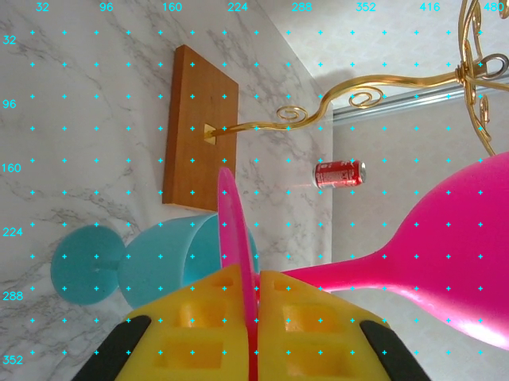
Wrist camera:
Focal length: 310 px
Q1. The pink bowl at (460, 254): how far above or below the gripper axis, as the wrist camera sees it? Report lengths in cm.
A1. Up by 1.1 centimetres.

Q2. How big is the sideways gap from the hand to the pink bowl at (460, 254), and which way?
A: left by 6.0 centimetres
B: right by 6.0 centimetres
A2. B

